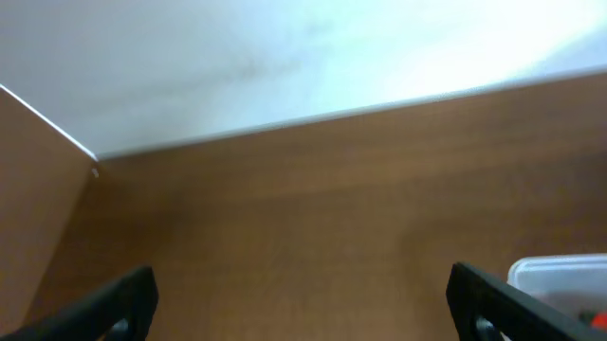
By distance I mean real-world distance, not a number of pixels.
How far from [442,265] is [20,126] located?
0.716m

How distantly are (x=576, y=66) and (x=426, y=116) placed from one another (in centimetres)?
24.0

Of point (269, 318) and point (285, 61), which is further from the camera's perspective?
point (285, 61)

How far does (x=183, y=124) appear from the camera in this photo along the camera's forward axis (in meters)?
0.587

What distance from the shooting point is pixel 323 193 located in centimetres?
48.4

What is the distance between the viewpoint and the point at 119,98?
53.6cm

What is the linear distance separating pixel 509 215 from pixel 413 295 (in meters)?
0.166

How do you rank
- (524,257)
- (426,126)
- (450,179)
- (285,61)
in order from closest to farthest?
(524,257) < (450,179) < (285,61) < (426,126)

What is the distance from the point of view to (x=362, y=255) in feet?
1.364

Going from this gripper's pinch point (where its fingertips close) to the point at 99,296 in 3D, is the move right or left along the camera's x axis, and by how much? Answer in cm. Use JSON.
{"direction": "left", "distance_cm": 4.7}

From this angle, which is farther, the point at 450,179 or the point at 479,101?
the point at 479,101

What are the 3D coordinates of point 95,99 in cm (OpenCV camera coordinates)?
(-37.1, -12.6, 53.9)

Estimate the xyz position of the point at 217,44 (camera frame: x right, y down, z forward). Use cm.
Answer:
(-12.9, -18.7, 45.0)

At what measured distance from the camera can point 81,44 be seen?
17.76 inches

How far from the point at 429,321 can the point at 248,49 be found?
0.435 m

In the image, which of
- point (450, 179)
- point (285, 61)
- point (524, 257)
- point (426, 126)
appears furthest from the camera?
point (426, 126)

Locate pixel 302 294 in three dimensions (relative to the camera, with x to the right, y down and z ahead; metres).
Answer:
(-0.004, 0.163, 0.407)

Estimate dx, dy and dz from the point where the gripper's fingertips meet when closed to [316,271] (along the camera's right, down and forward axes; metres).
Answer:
(0.016, 0.103, 0.324)

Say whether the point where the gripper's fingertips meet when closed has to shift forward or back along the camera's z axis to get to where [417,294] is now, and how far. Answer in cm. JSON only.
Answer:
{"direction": "forward", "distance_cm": 27.8}

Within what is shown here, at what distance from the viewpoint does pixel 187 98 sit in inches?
21.04

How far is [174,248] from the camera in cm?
49.6

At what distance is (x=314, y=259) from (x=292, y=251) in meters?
0.034

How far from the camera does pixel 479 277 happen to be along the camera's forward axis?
0.080 metres

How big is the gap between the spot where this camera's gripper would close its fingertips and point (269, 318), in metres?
0.347

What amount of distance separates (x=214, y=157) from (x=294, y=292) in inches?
11.89

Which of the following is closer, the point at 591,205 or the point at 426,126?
the point at 591,205

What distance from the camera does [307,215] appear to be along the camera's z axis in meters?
0.469
